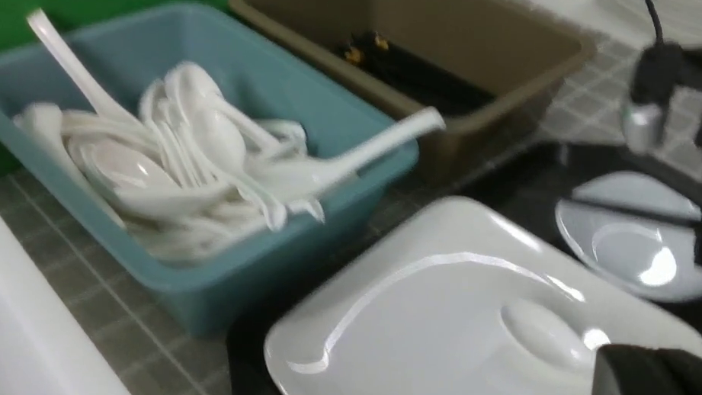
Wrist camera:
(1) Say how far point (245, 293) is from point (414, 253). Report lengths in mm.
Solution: ~140mm.
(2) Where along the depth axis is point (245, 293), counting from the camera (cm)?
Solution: ~47.0cm.
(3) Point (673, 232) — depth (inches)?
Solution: ~22.5in.
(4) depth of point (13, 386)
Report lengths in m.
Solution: ~0.389m.
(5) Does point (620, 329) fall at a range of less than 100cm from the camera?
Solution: Yep.
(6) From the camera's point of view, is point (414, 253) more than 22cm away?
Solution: Yep.
